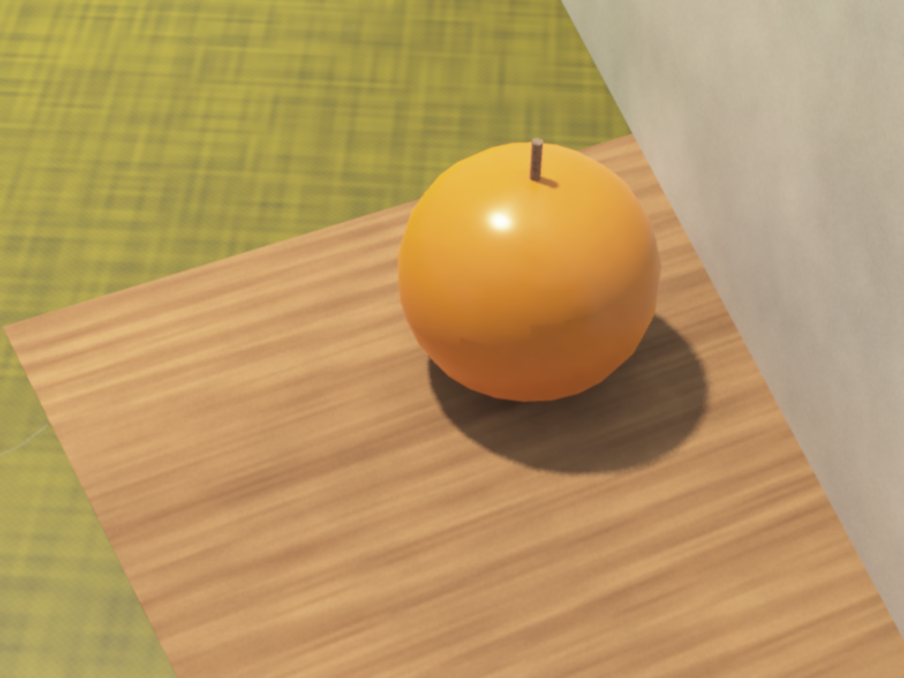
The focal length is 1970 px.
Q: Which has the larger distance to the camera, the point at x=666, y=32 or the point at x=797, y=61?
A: the point at x=666, y=32
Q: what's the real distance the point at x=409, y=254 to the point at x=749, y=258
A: around 8 centimetres
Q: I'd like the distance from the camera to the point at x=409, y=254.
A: around 44 centimetres
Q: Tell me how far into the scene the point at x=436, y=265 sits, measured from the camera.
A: around 43 centimetres
